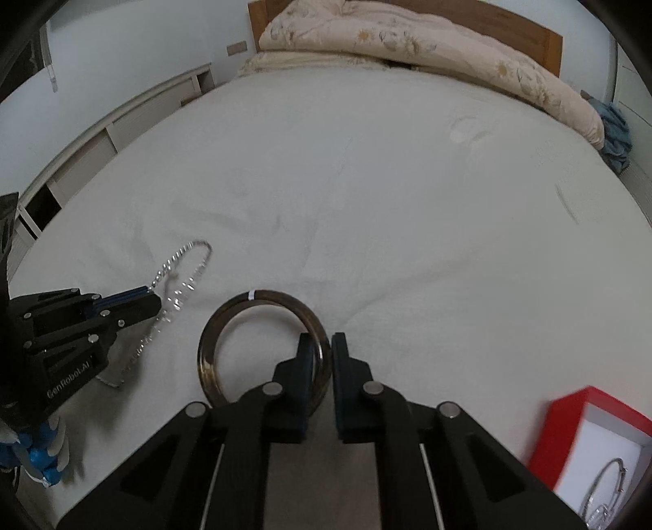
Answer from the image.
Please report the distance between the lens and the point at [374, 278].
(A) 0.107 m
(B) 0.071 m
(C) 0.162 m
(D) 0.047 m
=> C
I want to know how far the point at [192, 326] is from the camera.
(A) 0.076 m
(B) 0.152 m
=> B
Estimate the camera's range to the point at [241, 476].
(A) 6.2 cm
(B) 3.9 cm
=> B
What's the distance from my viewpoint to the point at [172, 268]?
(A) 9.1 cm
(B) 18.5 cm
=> B
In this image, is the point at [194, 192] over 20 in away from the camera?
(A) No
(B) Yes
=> A
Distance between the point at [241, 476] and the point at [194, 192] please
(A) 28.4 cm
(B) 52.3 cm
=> A
